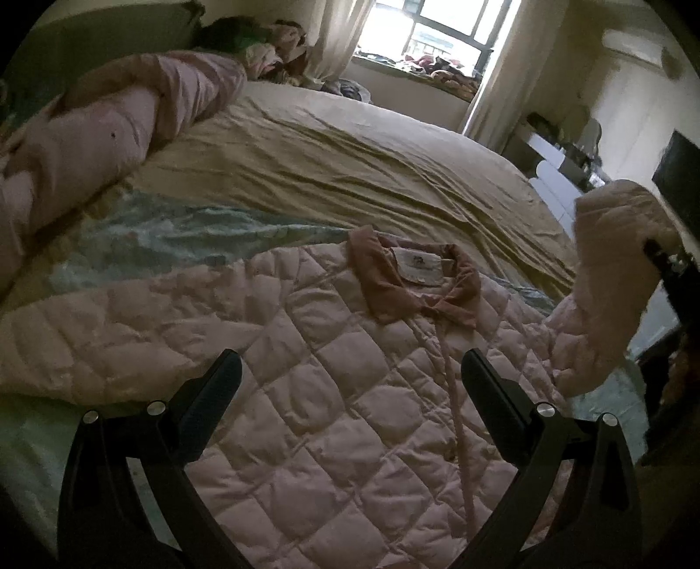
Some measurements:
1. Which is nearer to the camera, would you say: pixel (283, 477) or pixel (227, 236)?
pixel (283, 477)
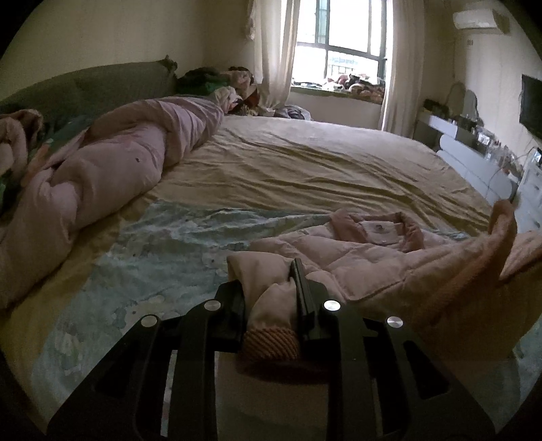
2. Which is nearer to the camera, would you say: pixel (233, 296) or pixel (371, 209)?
pixel (233, 296)
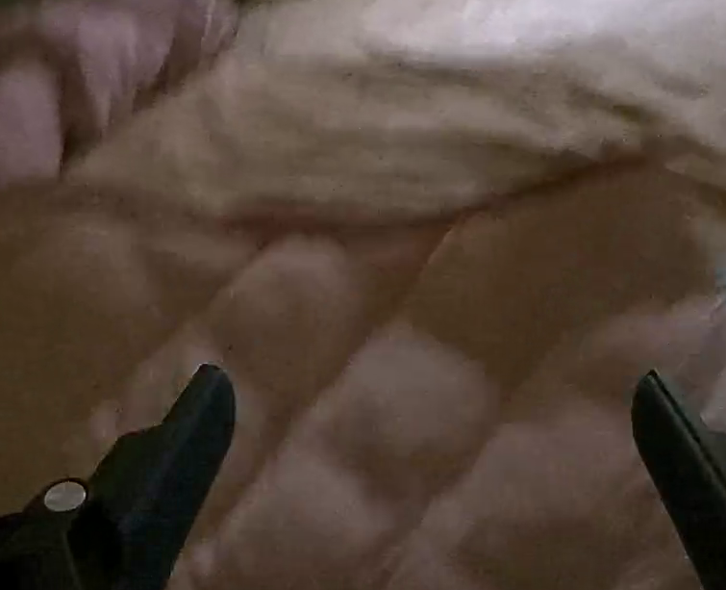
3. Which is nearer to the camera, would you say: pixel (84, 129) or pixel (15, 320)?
pixel (15, 320)
